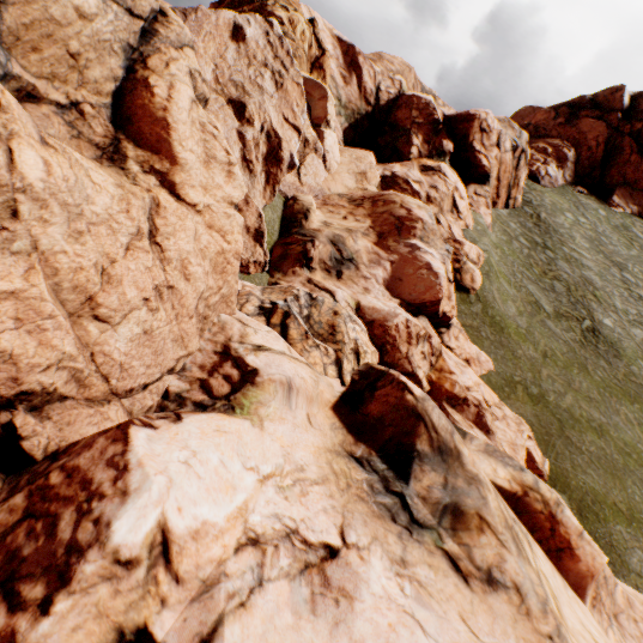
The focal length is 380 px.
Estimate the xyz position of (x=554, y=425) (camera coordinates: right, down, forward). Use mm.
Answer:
(9516, 4206, 16600)

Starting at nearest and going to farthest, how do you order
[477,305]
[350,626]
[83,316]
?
[350,626], [83,316], [477,305]

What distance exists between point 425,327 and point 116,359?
10360 millimetres

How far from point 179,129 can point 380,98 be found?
864 inches

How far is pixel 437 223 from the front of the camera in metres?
20.6

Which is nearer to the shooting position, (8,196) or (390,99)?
(8,196)

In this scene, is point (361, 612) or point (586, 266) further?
point (586, 266)

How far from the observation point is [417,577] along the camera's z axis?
265 inches

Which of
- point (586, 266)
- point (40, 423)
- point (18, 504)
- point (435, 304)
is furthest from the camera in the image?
point (586, 266)

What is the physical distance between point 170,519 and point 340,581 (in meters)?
2.78

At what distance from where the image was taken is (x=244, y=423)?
7.10 m

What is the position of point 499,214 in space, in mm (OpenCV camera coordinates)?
(12662, -7703, 27793)

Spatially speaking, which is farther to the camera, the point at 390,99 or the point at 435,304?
the point at 390,99

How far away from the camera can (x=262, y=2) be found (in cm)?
1737

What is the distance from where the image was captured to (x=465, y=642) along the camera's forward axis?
5.95 metres

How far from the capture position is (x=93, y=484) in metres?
4.89

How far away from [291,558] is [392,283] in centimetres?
1017

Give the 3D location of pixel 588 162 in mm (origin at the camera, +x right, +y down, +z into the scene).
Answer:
(26314, -15899, 38747)

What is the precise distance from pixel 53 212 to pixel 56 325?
178 centimetres

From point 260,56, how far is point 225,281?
28.3 ft

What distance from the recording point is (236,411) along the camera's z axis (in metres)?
7.55

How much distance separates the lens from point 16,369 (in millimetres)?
5413

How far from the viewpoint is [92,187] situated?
630 cm
